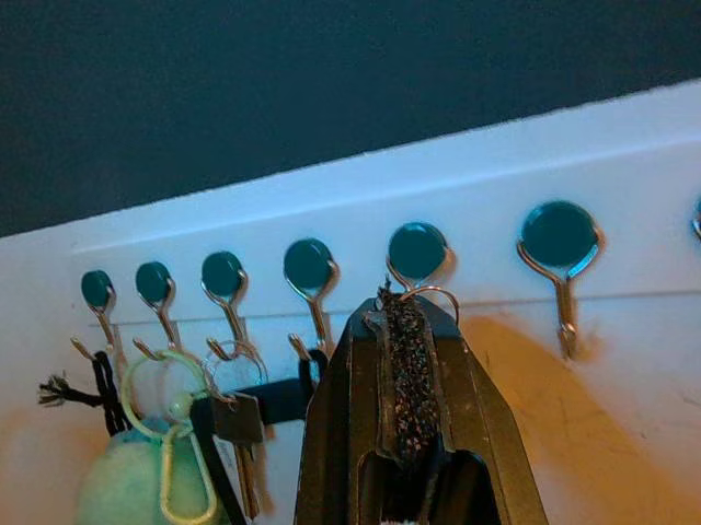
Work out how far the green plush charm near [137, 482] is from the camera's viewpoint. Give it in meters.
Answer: approx. 0.182 meters
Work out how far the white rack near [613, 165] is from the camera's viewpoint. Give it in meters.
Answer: approx. 0.116 meters
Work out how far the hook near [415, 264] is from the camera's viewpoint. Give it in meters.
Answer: approx. 0.141 meters
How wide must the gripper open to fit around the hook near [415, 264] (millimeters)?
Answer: approx. 21 millimeters
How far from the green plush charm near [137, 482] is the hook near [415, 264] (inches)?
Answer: approx. 5.9 inches
